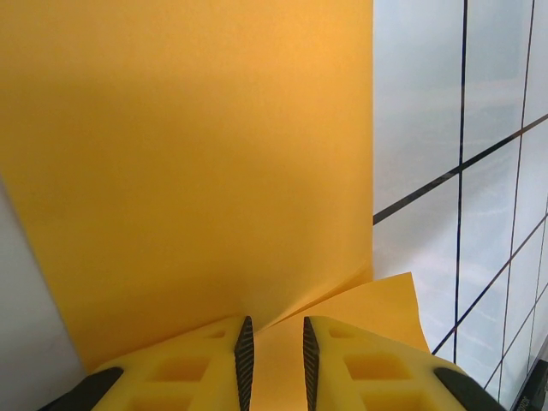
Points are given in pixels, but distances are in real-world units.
Query: distance between pixel <311, 180> and pixel <83, 214>?
Result: Close to 2.4 inches.
Query: distance between pixel <187, 85> and pixel <289, 310>?
Result: Close to 2.7 inches.
Query: distance between pixel <145, 276> and pixel <34, 283>?
Result: Close to 0.8 inches.
Query: What's the camera's distance to pixel <83, 214>?
Result: It's about 2.5 inches away.
Query: Estimate how far from the lens pixel <311, 180> is.
Result: That's 4.0 inches.
Query: Can you tell if pixel <34, 283> is more than 5 inches away from the camera?
Result: no
Query: Range to pixel <145, 276>?
Result: It's roughly 2.9 inches from the lens.
Query: Which of pixel <187, 85> and pixel <289, 310> is the camera farther from?
Result: Looks like pixel <289, 310>.
